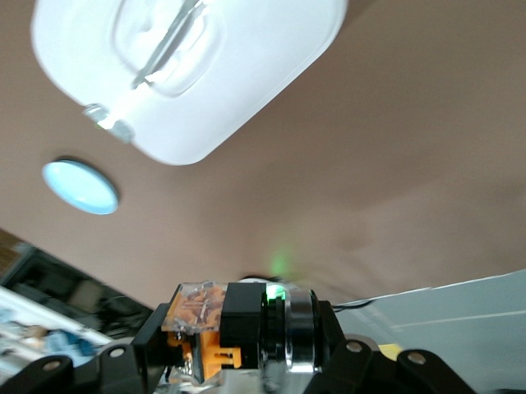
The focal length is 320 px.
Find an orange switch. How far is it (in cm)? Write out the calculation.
Location: (210, 355)
Edge pixels: (201, 356), (240, 352)
Span in pixels = √((240 - 201)² + (356 - 352)²) = 39 px
Physical span ≈ 1.6 cm
Distance from the camera = focal length · physical span / span in pixels = 320 · 1.6 / 39 = 13.1 cm
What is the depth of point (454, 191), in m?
0.565
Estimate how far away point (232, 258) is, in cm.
91.6
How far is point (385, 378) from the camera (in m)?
0.101
